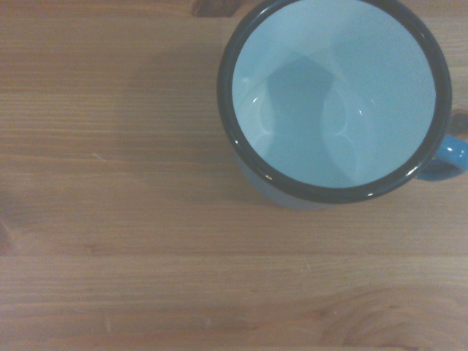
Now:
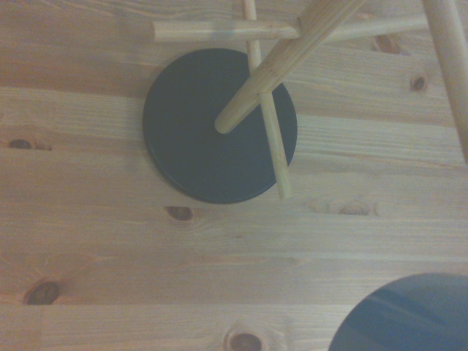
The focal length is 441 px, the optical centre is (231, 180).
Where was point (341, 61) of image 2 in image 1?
out of view
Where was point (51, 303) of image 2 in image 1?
[231, 15]
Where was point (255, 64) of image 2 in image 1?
out of view
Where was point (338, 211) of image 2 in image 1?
out of view
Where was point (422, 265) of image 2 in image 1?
out of view
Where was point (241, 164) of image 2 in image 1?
out of view
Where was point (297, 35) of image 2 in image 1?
out of view
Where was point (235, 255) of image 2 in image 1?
out of view
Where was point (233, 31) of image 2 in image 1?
out of view
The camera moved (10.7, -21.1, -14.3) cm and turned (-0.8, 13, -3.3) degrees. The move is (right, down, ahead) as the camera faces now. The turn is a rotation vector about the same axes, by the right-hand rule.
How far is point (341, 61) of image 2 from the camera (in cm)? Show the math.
Same point in image 1: out of view, so can't triangulate
Estimated depth ~ 49.3 cm
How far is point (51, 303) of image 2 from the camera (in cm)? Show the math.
Same point in image 1: (231, 15)
Lens distortion: small
With the camera's turn undone = (231, 15) rotated by (0.8, -13, 3.3) degrees = (139, 1)
Shift in y = 1 - 303 = -302 px
Pixels from centre = 1 - 180 = -179 px
Depth = (focal length * move down - pixels from centre * move ahead) / shift = (441 * (-21.1) - (-179) * (-14.3)) / (-302) = (-9305.1 - 2559.7) / (-302) = -11864.8 / (-302) = 39.3 cm
